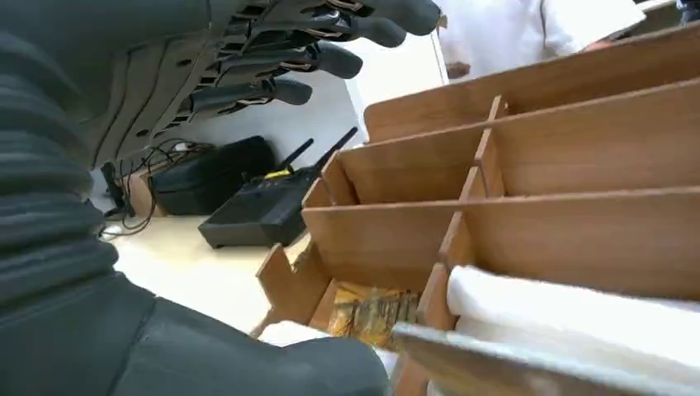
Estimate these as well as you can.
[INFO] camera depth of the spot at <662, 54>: 14.9 cm
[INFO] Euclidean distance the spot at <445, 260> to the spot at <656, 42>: 12.8 cm
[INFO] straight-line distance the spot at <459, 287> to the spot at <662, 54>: 13.1 cm
